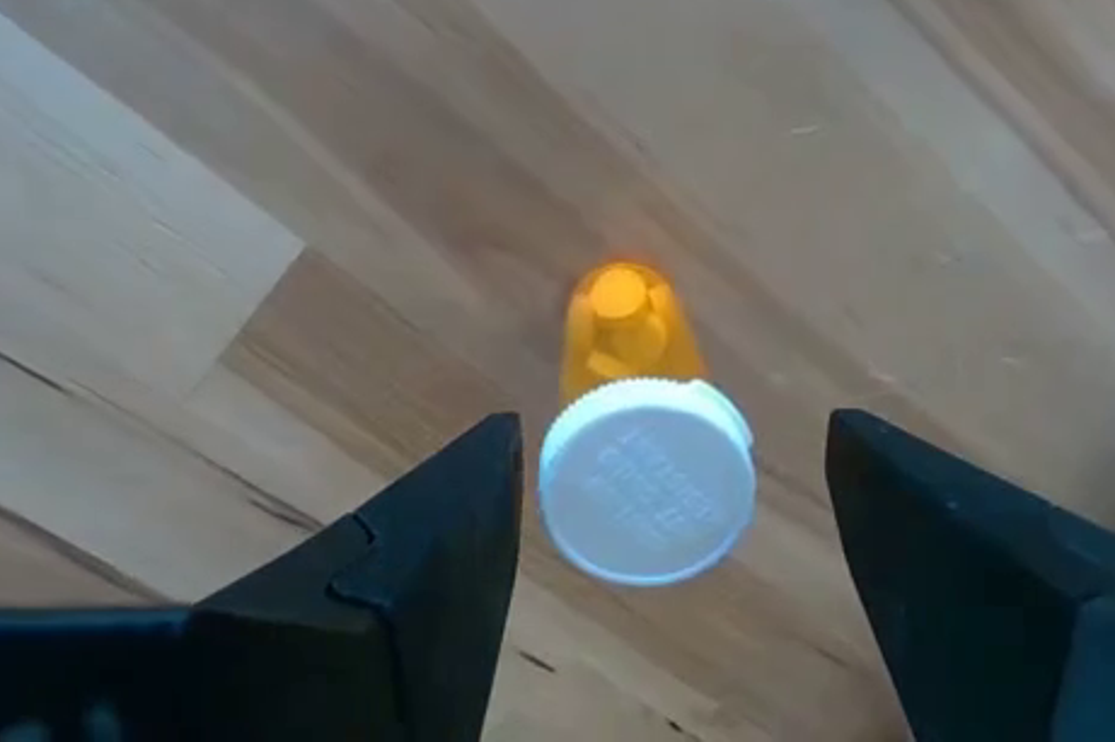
From this vantage point, how far off is the white cap at (x=649, y=443)?
=> around 0.09m
Planning a pinch grasp: is the white cap at (x=649, y=443) narrower than the 0.05m finger gap? Return a boolean.
=> true
